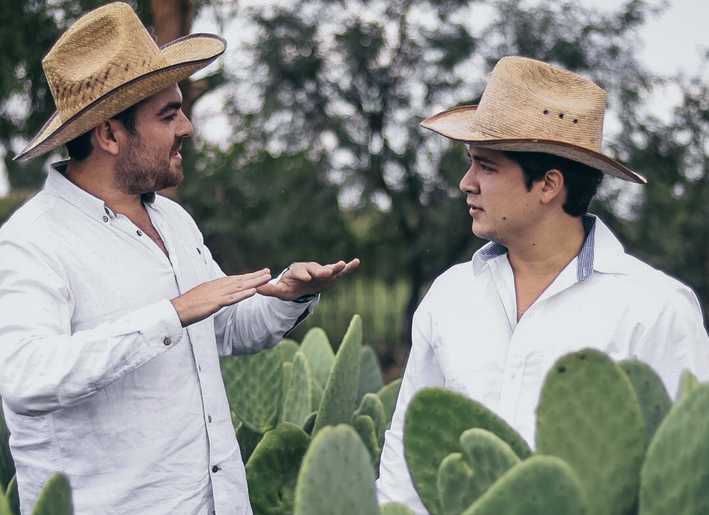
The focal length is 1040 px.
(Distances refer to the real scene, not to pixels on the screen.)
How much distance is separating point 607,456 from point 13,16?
31.2ft

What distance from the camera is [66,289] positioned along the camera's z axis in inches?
82.2

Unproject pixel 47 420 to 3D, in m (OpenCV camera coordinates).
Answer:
(-0.62, 0.33, 2.09)

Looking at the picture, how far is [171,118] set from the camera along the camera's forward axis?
2386mm

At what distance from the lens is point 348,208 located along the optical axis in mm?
10980

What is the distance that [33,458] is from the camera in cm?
211

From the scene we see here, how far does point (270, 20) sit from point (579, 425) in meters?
9.87

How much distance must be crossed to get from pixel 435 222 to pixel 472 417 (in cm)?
924

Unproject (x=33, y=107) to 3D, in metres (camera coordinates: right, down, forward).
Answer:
(-3.23, -1.52, 10.51)

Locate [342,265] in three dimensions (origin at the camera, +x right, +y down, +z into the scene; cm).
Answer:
(-3, 2, 219)

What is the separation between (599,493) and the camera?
1165 millimetres

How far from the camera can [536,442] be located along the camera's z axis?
1205 millimetres

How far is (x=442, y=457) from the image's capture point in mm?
1427

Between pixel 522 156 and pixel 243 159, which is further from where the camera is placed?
pixel 243 159

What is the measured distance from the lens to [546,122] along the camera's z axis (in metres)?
2.32

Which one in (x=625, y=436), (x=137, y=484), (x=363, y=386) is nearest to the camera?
(x=625, y=436)

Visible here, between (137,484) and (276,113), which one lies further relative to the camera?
(276,113)

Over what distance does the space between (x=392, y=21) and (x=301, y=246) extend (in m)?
2.50

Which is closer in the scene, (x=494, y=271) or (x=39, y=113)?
(x=494, y=271)

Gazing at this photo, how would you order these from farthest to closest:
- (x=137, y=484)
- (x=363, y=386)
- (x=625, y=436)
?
(x=363, y=386) > (x=137, y=484) > (x=625, y=436)

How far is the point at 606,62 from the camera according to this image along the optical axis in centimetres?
1037

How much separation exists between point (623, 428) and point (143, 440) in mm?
1254

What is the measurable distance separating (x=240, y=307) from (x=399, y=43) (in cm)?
841
